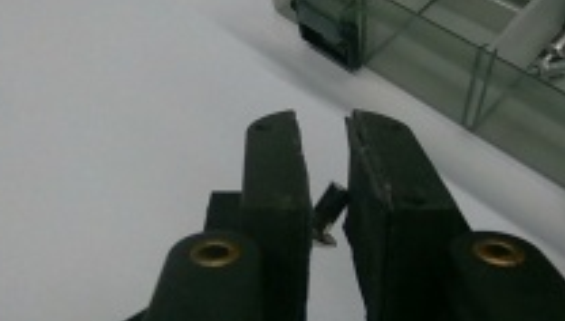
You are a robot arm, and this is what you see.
Input: From the viewpoint of this shot, is the spot at (123, 257) under 42 centimetres away? (Y/N)
Output: Y
Input: Estimate depth: the spot at (245, 9). (in cm) No need to be exact. Digits only.
Output: 25
Input: Between the spot at (311, 82) and the spot at (435, 142), what's the distance? (in cm) No need to be exact. Digits only.
Output: 5
Input: Depth reading at the spot at (226, 99)? (in cm) No need to be exact. Digits only.
Output: 22
Input: Determine whether the spot at (42, 20) or the spot at (311, 82) is closer to the camera.
Output: spot at (311, 82)
